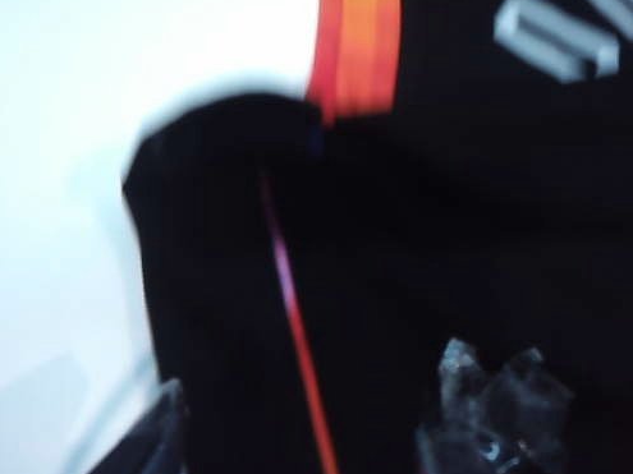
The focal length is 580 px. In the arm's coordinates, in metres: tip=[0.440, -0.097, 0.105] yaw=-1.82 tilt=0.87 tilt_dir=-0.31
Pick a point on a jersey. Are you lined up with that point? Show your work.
Jersey: at (513, 203)
Going straight down, the gripper lands at: (301, 403)
Gap right in the picture ~ 0.059 m
Gap up in the picture ~ 0.056 m
Picture right, in the arm's axes = (cos(yaw), sin(yaw)) = (cos(-1.82), sin(-1.82)) = (-0.247, -0.969)
Picture up, in the arm's axes = (-sin(yaw), cos(yaw)) = (0.969, -0.247)
Move = gap right * picture right + gap up * picture up = 0.059 * (-0.247, -0.969) + 0.056 * (0.969, -0.247) = (0.040, -0.071) m
Goal = tip + move = (0.440, -0.097) + (0.040, -0.071) = (0.480, -0.168) m
Distance to move = sqrt(0.040**2 + (-0.071)**2) = 0.081 m
Lined up (within 0.02 m)? 0.081 >= 0.02, so no
